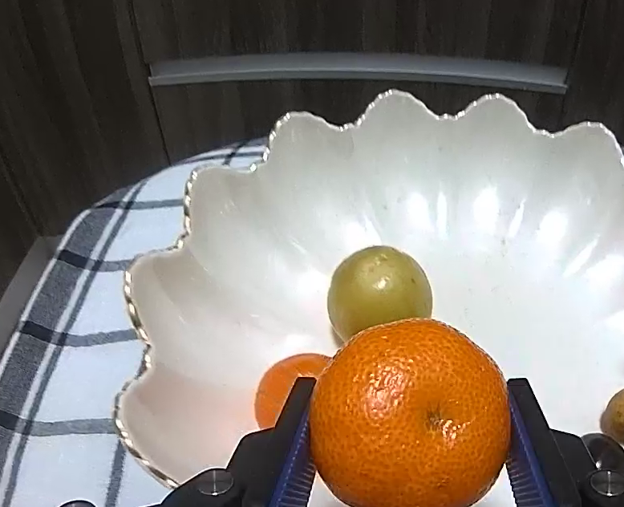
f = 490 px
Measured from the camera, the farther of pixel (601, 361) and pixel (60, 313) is pixel (60, 313).
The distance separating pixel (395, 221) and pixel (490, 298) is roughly 7.0 centimeters.
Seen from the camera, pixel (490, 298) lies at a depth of 24.4 centimeters.
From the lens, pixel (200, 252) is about 22.1 centimeters away.
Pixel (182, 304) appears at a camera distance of 20.3 centimeters.
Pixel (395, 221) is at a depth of 27.8 centimeters.
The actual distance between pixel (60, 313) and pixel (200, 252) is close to 11.4 centimeters.
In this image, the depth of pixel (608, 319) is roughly 22.4 centimeters.
